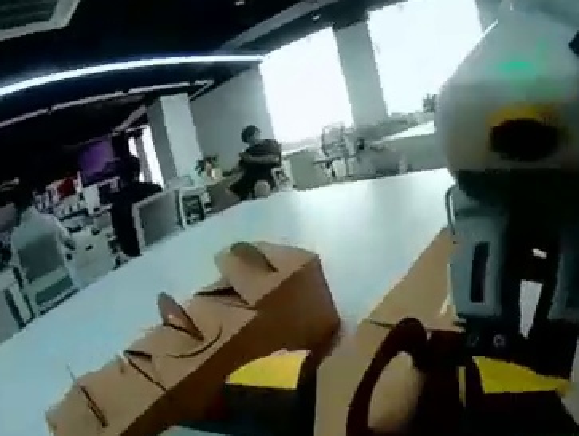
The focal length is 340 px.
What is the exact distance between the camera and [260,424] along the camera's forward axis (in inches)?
2.77

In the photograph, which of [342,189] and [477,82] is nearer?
[477,82]

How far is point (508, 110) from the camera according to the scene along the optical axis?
3.30 inches

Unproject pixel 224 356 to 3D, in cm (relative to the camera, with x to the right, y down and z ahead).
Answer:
(-5.1, 9.6, 22.3)

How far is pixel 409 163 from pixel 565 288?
8.650 feet

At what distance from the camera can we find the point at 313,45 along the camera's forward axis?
4569 mm

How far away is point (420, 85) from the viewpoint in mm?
3971

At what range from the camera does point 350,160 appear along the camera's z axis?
4.351 meters

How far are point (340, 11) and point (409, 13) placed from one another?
98.3 cm

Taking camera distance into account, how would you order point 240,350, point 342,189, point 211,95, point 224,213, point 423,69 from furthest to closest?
point 211,95
point 423,69
point 224,213
point 342,189
point 240,350

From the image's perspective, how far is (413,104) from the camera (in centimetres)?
409.6

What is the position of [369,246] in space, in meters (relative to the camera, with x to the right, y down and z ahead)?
(0.127, 0.046, 0.527)

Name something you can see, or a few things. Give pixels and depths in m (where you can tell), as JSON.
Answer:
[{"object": "open paper box", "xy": [396, 409]}, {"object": "white table", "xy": [374, 218], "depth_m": 0.663}]

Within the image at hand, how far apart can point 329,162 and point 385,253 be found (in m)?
4.038

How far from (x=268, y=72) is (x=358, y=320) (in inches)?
209.94

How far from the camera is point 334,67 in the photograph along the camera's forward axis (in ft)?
14.828

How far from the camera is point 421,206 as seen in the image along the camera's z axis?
2.078ft

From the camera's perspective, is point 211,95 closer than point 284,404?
No
